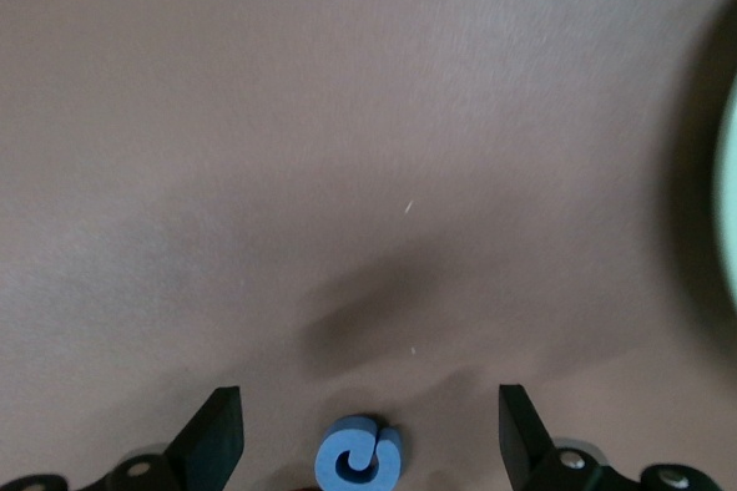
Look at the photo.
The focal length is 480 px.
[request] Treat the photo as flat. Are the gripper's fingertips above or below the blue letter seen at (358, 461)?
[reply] In the photo, the gripper's fingertips are above the blue letter seen at (358, 461).
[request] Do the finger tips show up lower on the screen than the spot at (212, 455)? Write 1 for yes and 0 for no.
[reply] 0.
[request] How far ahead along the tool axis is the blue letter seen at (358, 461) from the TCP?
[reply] Around 0.4 inches to go.
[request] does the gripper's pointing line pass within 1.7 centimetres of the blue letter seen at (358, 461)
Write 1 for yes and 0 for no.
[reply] 0
